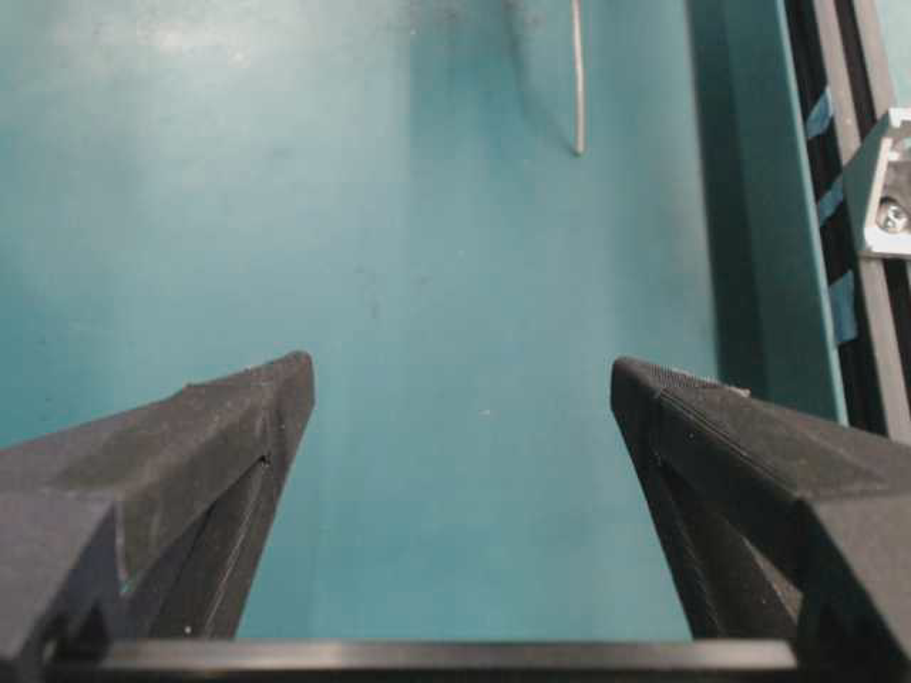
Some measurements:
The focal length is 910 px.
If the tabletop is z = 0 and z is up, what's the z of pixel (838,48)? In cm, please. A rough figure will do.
4
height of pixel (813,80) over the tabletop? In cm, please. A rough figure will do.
3
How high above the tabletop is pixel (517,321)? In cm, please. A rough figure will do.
0
